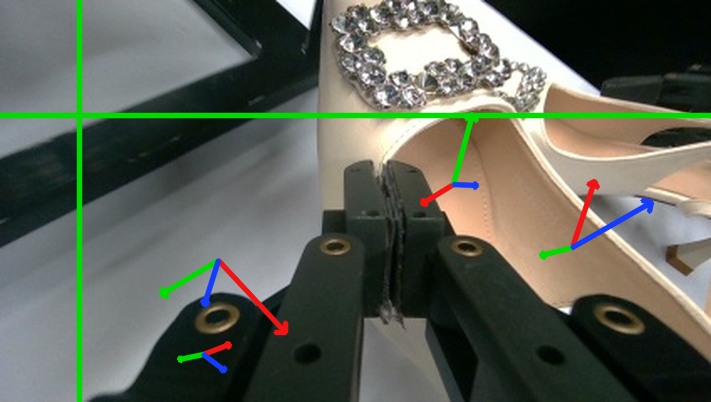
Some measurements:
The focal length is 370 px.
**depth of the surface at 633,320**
Roughly 5.8cm.

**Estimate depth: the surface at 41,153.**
Roughly 15.1cm.

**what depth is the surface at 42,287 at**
Its depth is about 13.7cm.

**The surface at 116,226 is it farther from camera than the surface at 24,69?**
no

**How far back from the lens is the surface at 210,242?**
The depth is 16.4cm.

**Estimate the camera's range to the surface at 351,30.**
Roughly 14.9cm.

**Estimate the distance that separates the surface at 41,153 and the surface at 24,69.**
It's about 6.6cm.

